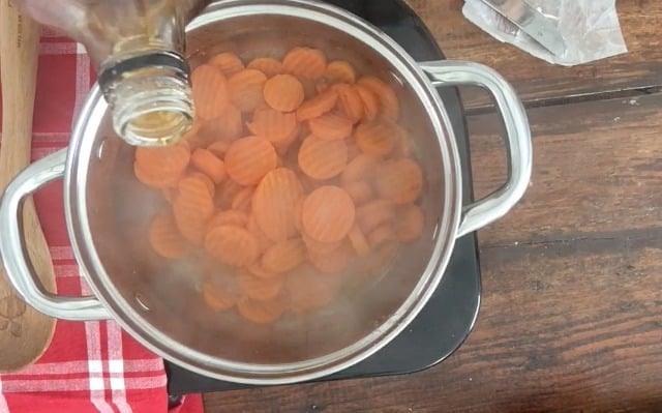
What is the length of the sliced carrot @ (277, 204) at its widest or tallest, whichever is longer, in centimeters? 3.9 cm
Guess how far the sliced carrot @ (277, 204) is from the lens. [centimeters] 67.6 cm
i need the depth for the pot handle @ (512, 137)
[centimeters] 63.0 cm
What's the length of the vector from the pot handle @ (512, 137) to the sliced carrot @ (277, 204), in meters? 0.131 m
